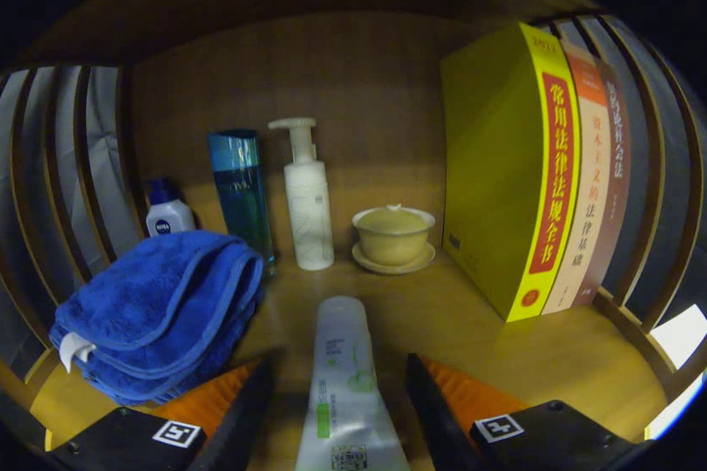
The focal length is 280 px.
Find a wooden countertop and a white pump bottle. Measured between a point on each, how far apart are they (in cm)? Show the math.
Wooden countertop: at (468, 321), depth ≈ 21.7 cm
White pump bottle: at (307, 198), depth ≈ 28.3 cm
Offset in the image plane ≈ 19.6 cm
Depth offset = 28.3 − 21.7 = 6.6 cm
Straight-line distance = √(offset in the image plane² + depth offset²) = √(19.6² + 6.6²) = 20.7 cm
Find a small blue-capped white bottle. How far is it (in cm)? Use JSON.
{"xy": [168, 212], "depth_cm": 28.5}
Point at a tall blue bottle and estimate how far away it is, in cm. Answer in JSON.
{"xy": [242, 189], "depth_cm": 26.7}
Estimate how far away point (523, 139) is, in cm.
14.7
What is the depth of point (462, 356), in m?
0.182
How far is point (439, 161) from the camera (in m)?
0.300
